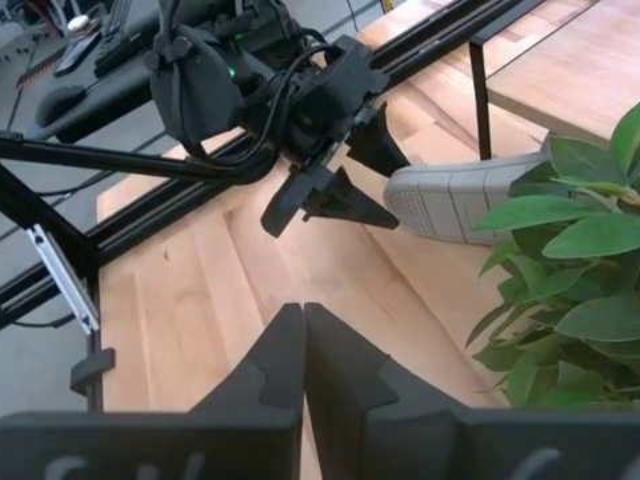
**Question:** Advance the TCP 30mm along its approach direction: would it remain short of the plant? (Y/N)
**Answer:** Y

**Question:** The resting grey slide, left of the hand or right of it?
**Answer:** right

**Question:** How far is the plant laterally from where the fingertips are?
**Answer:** right: 116mm

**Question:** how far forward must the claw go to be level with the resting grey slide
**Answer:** 240mm

